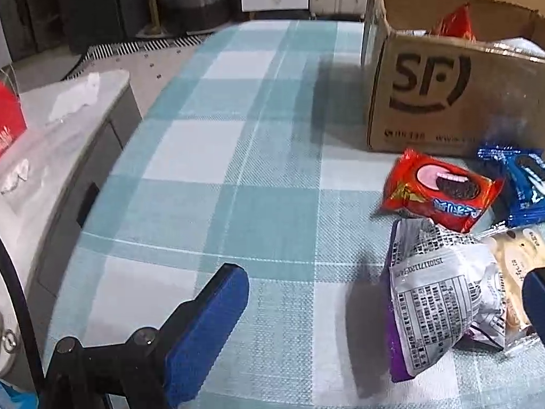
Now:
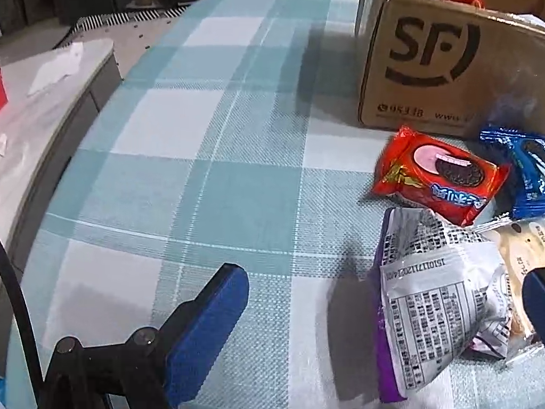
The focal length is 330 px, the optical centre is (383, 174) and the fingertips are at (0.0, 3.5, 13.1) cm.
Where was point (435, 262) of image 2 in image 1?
[434, 261]
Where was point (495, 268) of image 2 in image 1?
[487, 265]
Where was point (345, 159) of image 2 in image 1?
[357, 180]
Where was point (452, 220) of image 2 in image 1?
[452, 229]
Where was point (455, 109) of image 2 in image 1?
[454, 131]
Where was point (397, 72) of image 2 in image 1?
[400, 102]
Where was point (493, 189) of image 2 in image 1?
[488, 201]
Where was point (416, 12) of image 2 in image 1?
[413, 48]
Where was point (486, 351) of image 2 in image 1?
[484, 340]
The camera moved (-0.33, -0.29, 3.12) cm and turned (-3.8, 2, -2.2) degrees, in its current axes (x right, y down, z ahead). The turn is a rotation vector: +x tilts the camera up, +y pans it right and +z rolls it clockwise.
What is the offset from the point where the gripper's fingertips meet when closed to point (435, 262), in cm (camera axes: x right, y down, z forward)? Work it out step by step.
Same point in image 1: (434, 261)
Lens distortion: small
Corrected for the turn = (434, 261) rotated by (3.8, -2, 2.2) degrees = (419, 239)
Shift in y = 239 - 262 = -23 px
Pixels from centre = 239 - 174 = 65 px
Depth = (focal length × move down - pixels from centre × move ahead) / shift = (330 × (-0.29) - 65 × 3.12) / (-23) = (-95.7 - 202.8) / (-23) = -298.5 / (-23) = 13.0 cm
Right of the camera = (x - centre x) × depth / focal length = (435 - 383) × 13.0 / 330 = 2.0 cm
Down from the camera = (y - centre y) × depth / focal length = (262 - 174) × 13.0 / 330 = 3.5 cm
Offset = (right, down, depth) - fingertips = (2.0, 3.5, 13.0) - (0.0, 3.5, 13.1) = (2.0, 0.0, -0.1) cm
Between the fingers? maybe
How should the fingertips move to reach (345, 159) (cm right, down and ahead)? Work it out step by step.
Same point in image 1: (357, 180)
Lens distortion: small
Corrected for the turn = (357, 180) rotated by (3.8, -2, 2.2) degrees = (346, 157)
Shift in y = 157 - 159 = -2 px, too small to triangulate
Estimated depth ≈ 24.4 cm
Right of the camera = (x - centre x) × depth / focal length = (345 - 383) × 24.4 / 330 = -2.8 cm
Down from the camera = (y - centre y) × depth / focal length = (159 - 174) × 24.4 / 330 = -1.1 cm
Offset = (right, down, depth) - fingertips = (-2.8, -1.1, 24.4) - (0.0, 3.5, 13.1) = (-2.8, -4.6, 11.3) cm
Between the fingers? no
